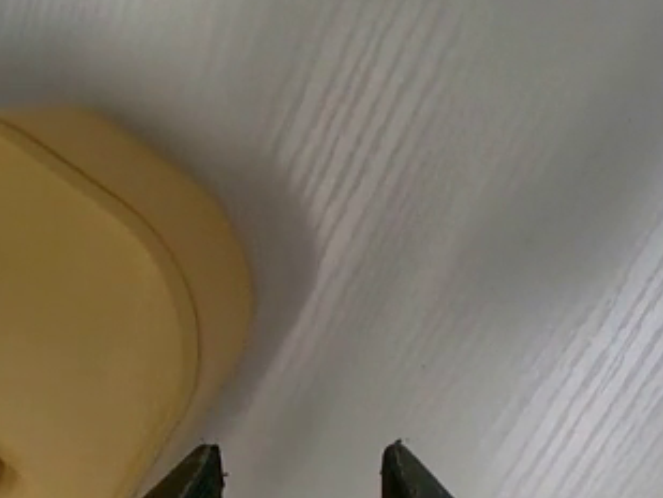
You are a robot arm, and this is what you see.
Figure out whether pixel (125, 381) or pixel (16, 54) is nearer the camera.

pixel (125, 381)

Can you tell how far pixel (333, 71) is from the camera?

9 inches

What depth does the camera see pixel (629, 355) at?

8 inches

